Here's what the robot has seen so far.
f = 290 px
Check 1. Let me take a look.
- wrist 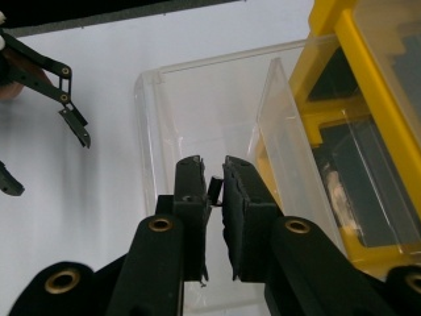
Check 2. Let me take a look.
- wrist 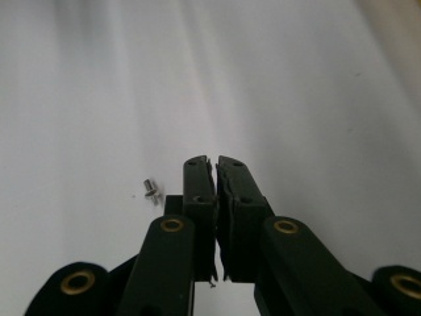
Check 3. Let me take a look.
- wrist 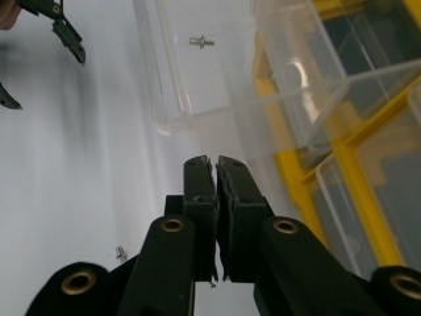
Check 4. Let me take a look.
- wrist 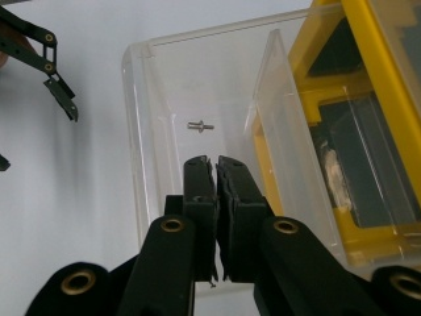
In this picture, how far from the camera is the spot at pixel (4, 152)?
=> about 32.3 cm
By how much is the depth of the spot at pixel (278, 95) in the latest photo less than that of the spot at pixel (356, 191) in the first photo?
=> 5.3 cm
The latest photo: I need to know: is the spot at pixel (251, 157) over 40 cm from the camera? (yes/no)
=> no
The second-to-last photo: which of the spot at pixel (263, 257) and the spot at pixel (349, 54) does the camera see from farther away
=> the spot at pixel (349, 54)
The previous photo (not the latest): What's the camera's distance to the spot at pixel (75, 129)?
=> about 33.1 cm
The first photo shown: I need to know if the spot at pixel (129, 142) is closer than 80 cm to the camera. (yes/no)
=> yes
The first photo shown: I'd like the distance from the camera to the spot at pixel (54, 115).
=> about 36.7 cm
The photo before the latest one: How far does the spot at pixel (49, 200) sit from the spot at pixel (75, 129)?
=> about 8.9 cm
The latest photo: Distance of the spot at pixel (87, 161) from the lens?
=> about 32.6 cm
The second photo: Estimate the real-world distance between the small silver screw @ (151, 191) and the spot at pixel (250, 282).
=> about 9.7 cm
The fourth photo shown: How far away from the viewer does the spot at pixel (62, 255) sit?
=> about 29.3 cm
